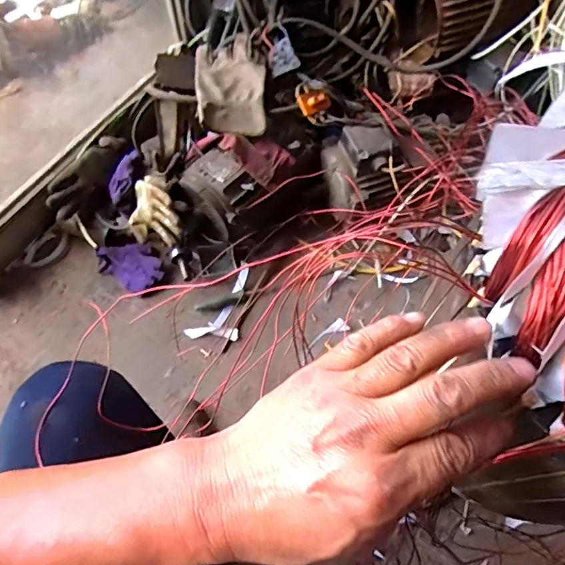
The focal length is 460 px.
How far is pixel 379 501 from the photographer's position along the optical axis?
0.197m

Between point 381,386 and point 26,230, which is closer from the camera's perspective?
point 381,386

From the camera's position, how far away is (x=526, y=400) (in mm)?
245

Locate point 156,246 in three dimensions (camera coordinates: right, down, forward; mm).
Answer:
(-264, -75, 966)

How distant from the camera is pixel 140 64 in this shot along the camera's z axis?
3.496ft

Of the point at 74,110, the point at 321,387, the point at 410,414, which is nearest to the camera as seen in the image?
the point at 410,414

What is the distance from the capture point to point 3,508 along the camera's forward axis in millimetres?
239

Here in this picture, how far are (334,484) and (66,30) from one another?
4.382ft

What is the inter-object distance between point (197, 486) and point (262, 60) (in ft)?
2.744

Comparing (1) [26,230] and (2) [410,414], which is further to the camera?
(1) [26,230]

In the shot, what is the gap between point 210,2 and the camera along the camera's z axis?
0.971m

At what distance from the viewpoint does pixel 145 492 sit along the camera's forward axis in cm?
22.9

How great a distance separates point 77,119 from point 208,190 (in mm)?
454

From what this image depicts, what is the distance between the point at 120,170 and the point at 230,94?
10.26 inches

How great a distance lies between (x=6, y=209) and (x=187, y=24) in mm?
513

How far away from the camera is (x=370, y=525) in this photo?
19.9 centimetres

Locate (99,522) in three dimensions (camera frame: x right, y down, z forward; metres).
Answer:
(-0.089, 0.116, 0.224)

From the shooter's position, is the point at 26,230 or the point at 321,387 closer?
the point at 321,387

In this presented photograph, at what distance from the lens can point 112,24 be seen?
121.5cm

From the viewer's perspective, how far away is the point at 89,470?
0.249 m

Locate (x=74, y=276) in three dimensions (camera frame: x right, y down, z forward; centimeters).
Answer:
(-41.6, -1.3, 92.2)

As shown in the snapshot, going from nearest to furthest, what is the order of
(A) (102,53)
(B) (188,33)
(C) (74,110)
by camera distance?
(B) (188,33) < (C) (74,110) < (A) (102,53)

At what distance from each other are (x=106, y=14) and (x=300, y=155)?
0.742 metres
